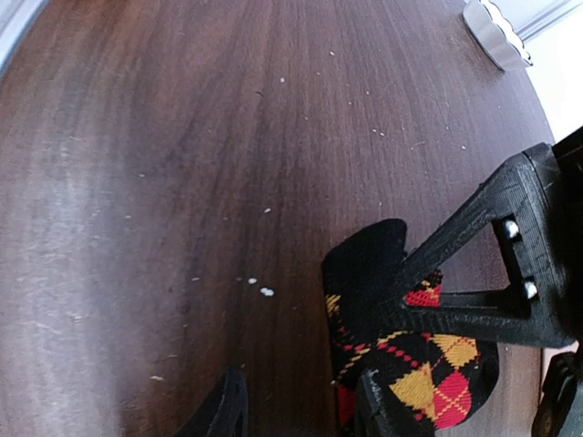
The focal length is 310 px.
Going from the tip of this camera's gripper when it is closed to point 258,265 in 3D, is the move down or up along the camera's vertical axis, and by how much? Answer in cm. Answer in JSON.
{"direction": "up", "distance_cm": 3.6}

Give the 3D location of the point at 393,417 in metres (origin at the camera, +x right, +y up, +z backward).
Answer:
(0.023, -0.048, -0.060)

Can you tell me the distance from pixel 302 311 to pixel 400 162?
0.339 ft

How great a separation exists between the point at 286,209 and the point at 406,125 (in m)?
0.109

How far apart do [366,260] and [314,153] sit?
0.180 feet

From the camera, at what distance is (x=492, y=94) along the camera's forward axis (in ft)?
0.965

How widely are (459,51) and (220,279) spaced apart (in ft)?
1.139

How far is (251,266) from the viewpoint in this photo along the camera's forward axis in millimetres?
114

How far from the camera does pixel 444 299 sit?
120mm

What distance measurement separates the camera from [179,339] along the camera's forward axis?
0.095 m

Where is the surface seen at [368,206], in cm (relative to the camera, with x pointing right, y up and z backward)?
(3.5, 0.5, -14.8)

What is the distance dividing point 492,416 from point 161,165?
0.258 metres

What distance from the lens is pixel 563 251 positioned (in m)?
0.068

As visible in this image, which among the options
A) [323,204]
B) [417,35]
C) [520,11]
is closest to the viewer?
[323,204]

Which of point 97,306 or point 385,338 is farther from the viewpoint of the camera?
point 385,338

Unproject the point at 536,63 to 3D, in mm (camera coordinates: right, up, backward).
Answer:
(543, 347, -492)

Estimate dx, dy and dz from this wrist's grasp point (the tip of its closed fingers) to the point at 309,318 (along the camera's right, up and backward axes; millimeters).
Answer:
(4, 14, -27)

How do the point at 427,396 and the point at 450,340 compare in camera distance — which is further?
the point at 450,340

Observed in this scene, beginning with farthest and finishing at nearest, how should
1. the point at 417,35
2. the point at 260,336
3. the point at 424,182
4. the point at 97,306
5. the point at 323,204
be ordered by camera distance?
1. the point at 417,35
2. the point at 424,182
3. the point at 323,204
4. the point at 260,336
5. the point at 97,306

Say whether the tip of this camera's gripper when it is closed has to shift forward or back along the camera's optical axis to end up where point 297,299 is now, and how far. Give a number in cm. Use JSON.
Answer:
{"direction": "forward", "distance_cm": 2.7}

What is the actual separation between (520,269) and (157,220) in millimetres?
124

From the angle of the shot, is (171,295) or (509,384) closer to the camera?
(171,295)

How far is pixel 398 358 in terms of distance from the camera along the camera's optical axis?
0.371 ft

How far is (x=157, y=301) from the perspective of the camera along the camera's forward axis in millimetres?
95

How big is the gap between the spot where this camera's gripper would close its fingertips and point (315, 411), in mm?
30

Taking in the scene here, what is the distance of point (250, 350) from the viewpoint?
105 millimetres

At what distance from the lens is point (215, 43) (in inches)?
5.26
